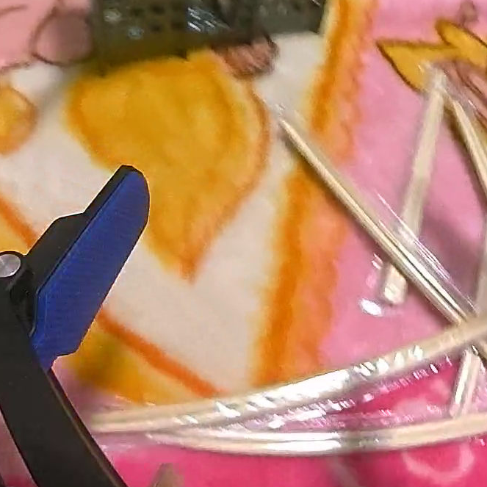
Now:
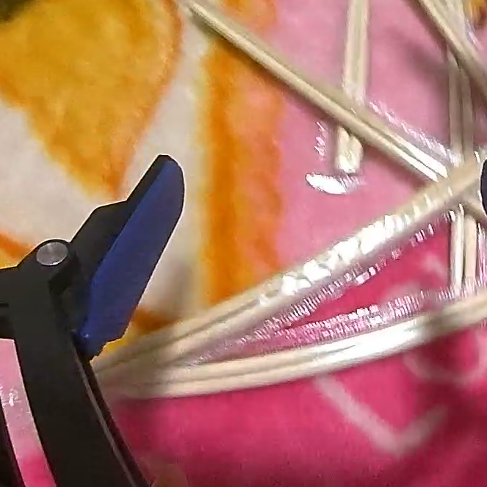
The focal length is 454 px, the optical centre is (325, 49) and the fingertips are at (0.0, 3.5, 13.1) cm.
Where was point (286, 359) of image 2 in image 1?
[309, 438]
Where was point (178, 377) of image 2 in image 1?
[215, 437]
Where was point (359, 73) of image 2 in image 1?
[414, 220]
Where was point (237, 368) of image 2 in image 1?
[268, 439]
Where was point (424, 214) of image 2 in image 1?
[445, 348]
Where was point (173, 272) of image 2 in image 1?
[229, 352]
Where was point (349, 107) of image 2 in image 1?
[400, 247]
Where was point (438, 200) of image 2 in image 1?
[458, 339]
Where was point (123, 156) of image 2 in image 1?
[200, 244]
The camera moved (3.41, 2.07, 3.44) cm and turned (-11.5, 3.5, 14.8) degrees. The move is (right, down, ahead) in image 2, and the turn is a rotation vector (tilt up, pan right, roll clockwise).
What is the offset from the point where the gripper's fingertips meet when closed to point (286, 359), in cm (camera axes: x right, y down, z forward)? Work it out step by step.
Match in image 1: (309, 438)
Lens distortion: too large to triangulate
Depth by eye ≈ 11.9 cm
Right of the camera ≈ -1.2 cm
Down from the camera ≈ 9.8 cm
Offset = (right, down, depth) - fingertips = (-1.2, 9.8, 11.9) - (0.0, 3.5, 13.1) = (-1.2, 6.3, -1.2) cm
If I closed now, would that point be between the fingertips? no
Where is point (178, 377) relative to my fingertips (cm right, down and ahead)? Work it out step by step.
Match in image 1: (215, 437)
Lens distortion: too large to triangulate
Depth by eye ≈ 11.1 cm
Right of the camera ≈ -4.7 cm
Down from the camera ≈ 10.4 cm
Offset = (right, down, depth) - fingertips = (-4.7, 10.4, 11.1) - (0.0, 3.5, 13.1) = (-4.7, 6.9, -2.0) cm
If I closed now, would that point be between the fingertips? no
